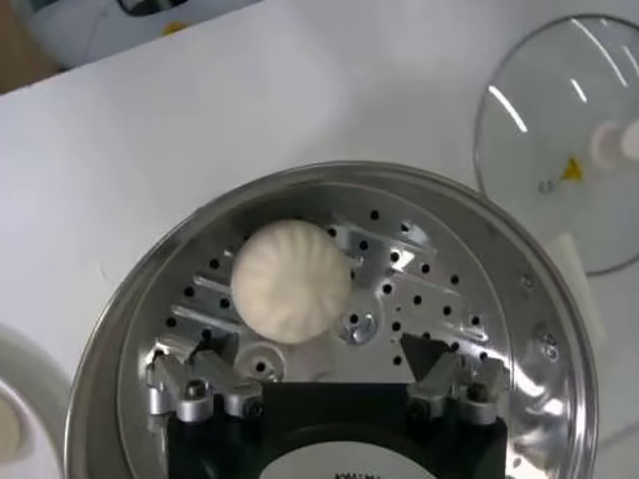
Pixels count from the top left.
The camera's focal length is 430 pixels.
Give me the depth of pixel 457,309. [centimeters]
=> 31.8 cm from the camera.
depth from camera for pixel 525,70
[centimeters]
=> It's about 48.4 cm away.
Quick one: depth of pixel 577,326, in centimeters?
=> Looks like 25.9 cm.
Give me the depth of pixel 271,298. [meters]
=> About 0.246 m from the camera.
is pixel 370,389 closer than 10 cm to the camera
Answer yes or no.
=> No
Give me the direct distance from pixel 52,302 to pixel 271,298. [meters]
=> Around 0.273 m, point to point.
